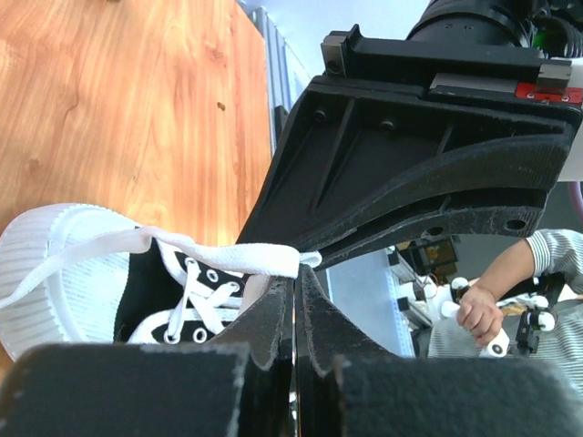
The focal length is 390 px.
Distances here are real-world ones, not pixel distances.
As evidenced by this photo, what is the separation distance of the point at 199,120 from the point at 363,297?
1.378 ft

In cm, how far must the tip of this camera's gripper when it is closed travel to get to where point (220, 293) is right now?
9.4

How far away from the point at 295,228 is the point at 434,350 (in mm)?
930

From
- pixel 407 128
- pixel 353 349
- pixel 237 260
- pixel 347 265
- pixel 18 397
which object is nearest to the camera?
pixel 18 397

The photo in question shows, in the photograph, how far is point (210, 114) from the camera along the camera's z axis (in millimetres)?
408

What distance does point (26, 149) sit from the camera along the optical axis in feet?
0.71

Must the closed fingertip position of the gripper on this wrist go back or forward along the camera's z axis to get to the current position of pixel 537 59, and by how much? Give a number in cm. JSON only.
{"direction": "back", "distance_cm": 1.8}

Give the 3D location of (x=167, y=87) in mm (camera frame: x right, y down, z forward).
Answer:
(-110, -116, 351)

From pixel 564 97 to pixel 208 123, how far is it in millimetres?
325

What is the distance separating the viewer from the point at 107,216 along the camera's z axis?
204 millimetres

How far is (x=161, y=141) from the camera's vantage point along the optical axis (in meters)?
0.32

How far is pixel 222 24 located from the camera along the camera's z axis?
0.50 metres

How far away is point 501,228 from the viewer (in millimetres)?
162

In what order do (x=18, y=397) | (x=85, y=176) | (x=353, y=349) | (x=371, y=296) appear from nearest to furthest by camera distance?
1. (x=18, y=397)
2. (x=353, y=349)
3. (x=85, y=176)
4. (x=371, y=296)

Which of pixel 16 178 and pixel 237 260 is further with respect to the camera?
pixel 16 178

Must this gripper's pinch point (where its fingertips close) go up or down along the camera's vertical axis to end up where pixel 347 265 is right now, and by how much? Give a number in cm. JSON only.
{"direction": "down", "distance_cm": 5.8}

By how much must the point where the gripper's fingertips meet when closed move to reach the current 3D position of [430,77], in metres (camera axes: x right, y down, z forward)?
(0.052, -0.073, 0.001)

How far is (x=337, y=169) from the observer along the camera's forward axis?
0.15 m

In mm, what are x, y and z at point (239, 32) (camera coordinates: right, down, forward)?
(-71, -254, 539)

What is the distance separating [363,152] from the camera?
6.17 inches

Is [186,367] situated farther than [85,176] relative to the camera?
No

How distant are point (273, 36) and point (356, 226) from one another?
2.026 feet

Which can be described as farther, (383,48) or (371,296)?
(371,296)

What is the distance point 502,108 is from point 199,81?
0.33m

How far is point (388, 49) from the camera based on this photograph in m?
0.15

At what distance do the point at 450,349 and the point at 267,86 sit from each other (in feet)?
2.44

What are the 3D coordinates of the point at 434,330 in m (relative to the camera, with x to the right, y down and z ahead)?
(0.363, 0.284, 0.991)
